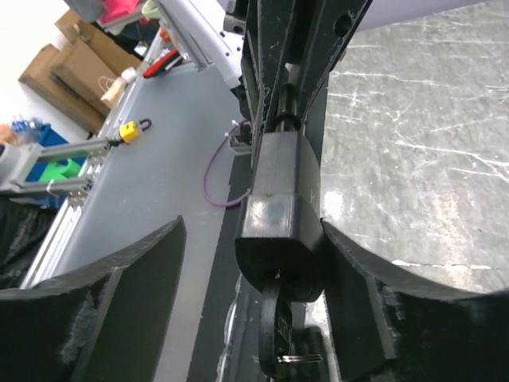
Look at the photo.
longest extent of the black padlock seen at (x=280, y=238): 55 mm
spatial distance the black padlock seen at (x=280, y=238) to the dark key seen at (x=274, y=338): 30 mm
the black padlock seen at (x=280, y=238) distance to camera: 98 mm
